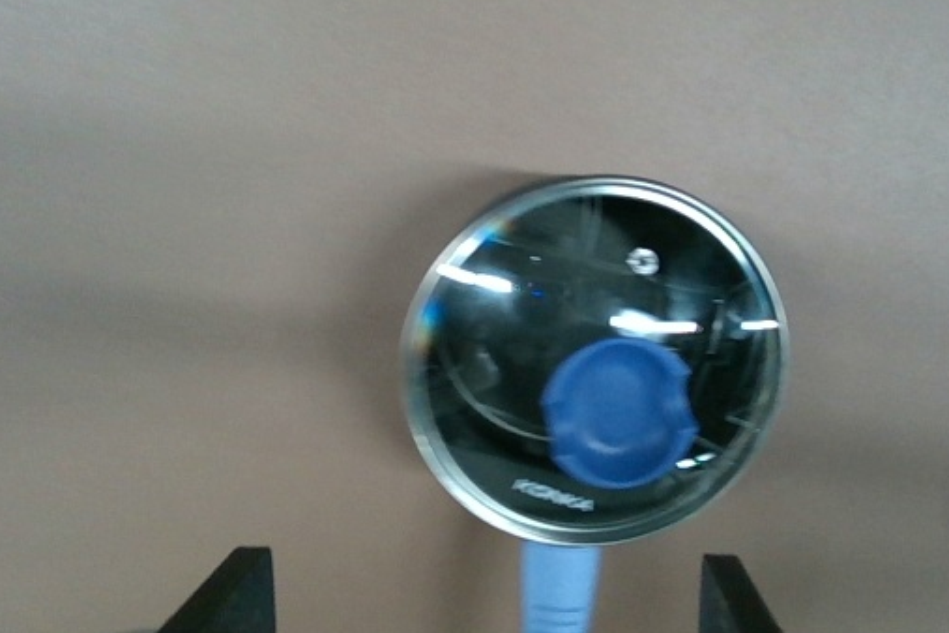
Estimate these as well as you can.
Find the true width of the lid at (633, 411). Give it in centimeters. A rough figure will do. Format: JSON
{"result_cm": 18}
